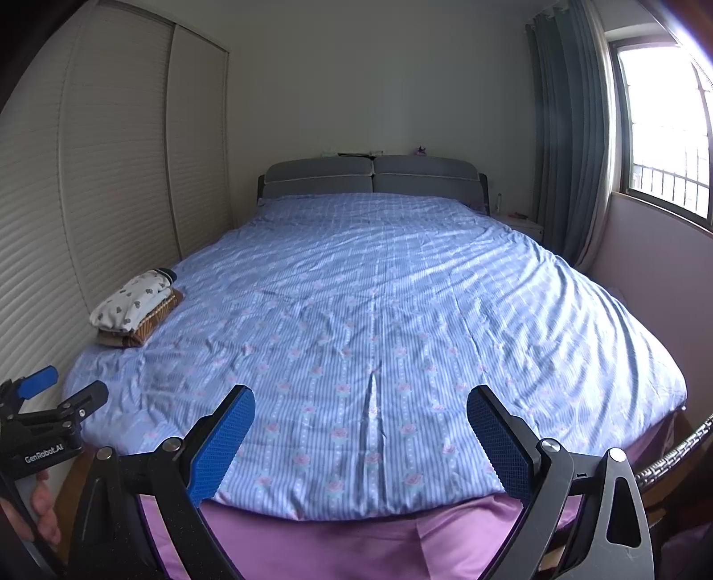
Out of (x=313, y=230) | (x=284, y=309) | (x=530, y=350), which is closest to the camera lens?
(x=530, y=350)

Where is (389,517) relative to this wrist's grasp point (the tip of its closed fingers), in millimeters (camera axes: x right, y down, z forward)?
(35, 223, 136)

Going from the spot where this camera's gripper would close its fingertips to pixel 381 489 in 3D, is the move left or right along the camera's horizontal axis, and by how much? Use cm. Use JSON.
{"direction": "right", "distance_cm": 2.5}

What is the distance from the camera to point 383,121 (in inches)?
77.04

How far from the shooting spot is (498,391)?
0.424 meters

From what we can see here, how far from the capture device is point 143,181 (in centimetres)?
115.1

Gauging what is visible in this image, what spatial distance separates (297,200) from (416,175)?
938mm

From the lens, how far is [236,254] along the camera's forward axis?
3.268 feet

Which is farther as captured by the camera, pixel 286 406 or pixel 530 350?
pixel 530 350

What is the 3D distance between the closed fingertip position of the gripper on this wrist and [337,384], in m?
0.339

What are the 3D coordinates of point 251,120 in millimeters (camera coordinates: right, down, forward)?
(-1003, -1715, 1946)

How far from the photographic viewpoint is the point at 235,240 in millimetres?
1257

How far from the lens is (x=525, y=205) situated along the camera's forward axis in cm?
218.1

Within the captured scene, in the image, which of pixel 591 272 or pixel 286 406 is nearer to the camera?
pixel 286 406

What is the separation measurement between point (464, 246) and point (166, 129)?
1983 millimetres

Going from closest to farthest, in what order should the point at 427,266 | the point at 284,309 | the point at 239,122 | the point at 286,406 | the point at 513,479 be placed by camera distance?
the point at 513,479
the point at 286,406
the point at 284,309
the point at 427,266
the point at 239,122

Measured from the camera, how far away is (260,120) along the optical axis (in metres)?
1.952

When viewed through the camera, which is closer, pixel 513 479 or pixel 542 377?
pixel 513 479

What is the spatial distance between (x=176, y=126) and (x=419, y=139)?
1.956 meters

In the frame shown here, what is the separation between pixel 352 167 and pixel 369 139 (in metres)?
0.356

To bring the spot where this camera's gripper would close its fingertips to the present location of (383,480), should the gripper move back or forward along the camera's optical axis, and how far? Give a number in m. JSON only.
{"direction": "forward", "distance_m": 0.171}

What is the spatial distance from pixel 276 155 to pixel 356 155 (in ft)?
2.415

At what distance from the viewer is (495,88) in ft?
5.474

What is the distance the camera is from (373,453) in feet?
1.111

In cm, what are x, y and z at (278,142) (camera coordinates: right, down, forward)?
(-73.4, -146.7, 206.1)

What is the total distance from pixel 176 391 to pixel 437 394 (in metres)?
0.475

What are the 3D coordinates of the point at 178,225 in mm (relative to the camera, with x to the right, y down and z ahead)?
(-1308, -584, 1586)
